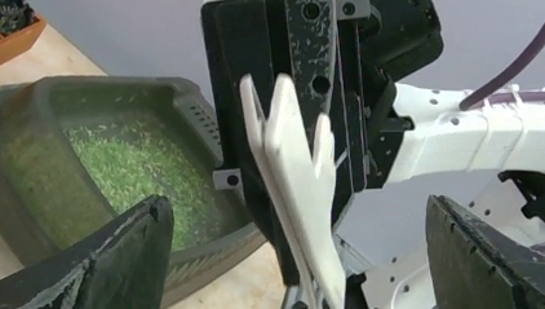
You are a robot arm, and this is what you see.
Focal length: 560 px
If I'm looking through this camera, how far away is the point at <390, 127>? approximately 383 mm
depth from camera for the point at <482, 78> approximately 789 mm
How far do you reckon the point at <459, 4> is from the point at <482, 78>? approximately 113 mm
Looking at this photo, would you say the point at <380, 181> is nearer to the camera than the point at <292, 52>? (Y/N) N
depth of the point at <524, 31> approximately 751 mm
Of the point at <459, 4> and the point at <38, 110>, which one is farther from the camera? the point at <459, 4>
